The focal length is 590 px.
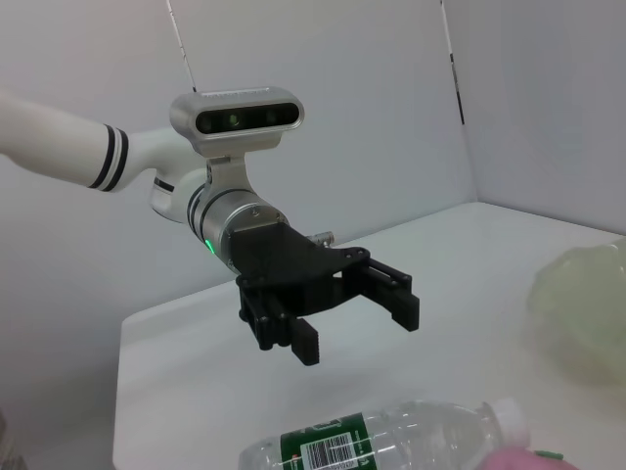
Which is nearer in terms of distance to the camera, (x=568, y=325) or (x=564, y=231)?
(x=568, y=325)

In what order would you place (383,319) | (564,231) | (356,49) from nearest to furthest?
(383,319)
(564,231)
(356,49)

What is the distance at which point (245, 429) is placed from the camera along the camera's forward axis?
50.2 centimetres

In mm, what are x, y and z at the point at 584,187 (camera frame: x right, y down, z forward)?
(338, -63, 764)

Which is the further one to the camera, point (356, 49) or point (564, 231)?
point (356, 49)

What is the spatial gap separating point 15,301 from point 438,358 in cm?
61.2

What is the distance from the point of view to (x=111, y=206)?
0.854 m

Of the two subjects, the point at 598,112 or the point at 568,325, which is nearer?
the point at 568,325

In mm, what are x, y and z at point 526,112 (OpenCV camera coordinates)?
(284, -171, 819)

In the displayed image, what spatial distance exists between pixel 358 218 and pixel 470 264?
270mm

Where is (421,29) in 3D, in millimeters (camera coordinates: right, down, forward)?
(157, -319, 921)

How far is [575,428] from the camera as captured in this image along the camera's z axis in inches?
15.80

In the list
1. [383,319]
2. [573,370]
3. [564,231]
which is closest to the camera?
[573,370]

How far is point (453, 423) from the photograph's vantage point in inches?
14.83

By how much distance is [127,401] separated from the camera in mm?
606

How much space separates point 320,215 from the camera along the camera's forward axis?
952mm

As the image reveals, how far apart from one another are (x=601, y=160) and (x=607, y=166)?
0.012m

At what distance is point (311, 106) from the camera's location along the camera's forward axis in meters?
0.901

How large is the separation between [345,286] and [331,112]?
56.2cm

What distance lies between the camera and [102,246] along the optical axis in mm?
860

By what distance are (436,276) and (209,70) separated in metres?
0.431

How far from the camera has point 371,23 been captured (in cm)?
89.7

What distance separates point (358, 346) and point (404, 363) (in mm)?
67
